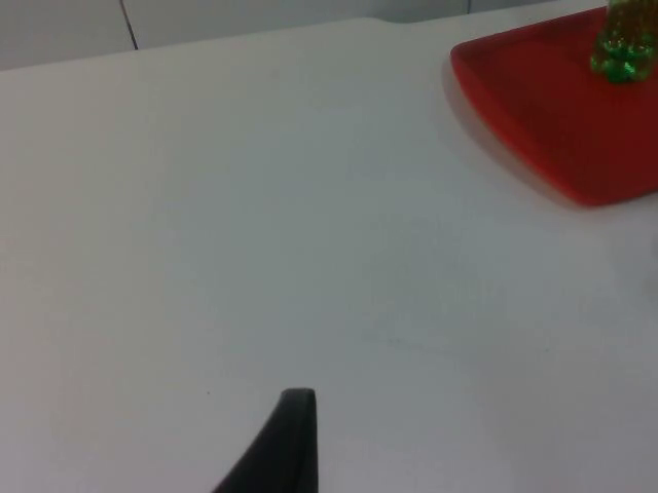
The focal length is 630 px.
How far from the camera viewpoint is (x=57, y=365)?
452mm

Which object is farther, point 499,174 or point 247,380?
point 499,174

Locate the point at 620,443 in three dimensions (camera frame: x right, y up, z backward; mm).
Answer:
(179, -116, -397)

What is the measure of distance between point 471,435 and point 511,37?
1.503 ft

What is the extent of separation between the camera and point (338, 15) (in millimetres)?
741

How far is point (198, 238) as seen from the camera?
52.7 cm

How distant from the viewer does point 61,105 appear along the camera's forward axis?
65.9 centimetres

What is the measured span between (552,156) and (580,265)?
0.119 m

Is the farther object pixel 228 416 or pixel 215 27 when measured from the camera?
pixel 215 27

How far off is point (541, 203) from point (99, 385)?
37.5cm

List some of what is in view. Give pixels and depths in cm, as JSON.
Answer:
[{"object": "tray", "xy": [545, 123], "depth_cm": 59.9}]

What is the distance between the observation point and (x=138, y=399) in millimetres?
432

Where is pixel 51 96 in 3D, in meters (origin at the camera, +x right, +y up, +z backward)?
(-0.296, 0.171, -0.671)

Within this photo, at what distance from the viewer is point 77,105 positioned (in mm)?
657

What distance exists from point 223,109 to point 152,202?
14.2 centimetres

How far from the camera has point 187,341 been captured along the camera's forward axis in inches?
18.11

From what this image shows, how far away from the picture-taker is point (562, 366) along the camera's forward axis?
43.4cm

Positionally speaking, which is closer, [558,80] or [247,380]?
[247,380]
